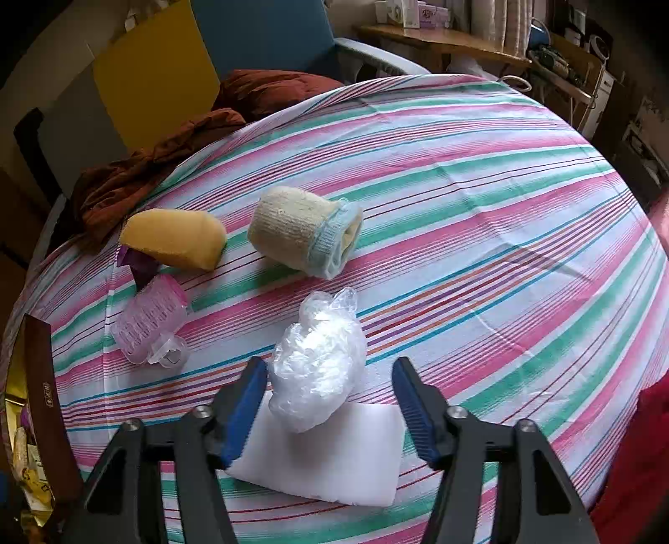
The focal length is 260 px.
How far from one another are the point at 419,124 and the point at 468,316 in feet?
0.748

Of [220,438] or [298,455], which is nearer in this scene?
[220,438]

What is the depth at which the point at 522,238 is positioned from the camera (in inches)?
6.47

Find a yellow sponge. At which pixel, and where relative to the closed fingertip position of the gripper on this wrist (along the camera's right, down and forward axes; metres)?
(175, 238), offset (-0.102, -0.072, 0.016)

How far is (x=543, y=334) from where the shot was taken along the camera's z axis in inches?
5.18

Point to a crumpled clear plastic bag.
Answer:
(317, 368)

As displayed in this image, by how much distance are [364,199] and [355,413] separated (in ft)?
0.527

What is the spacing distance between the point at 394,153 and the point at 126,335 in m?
0.282

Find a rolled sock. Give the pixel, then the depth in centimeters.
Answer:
(301, 229), 14.7 centimeters

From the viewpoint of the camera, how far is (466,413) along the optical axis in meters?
0.071

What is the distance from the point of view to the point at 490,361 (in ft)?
0.438

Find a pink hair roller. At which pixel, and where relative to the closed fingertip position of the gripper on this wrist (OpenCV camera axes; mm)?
(149,318), offset (-128, -18, 19)

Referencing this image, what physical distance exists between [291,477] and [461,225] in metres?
0.205

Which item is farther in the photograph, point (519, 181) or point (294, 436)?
point (519, 181)

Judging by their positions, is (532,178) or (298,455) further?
(532,178)

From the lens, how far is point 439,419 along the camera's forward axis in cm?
7.1

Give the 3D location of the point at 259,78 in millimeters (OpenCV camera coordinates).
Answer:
(-140, -435, 371)

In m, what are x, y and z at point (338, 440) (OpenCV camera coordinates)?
(0.005, 0.072, 0.111)

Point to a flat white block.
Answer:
(335, 456)

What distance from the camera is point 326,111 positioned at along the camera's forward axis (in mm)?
268

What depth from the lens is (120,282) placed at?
205 millimetres

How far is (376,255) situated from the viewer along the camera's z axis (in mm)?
177
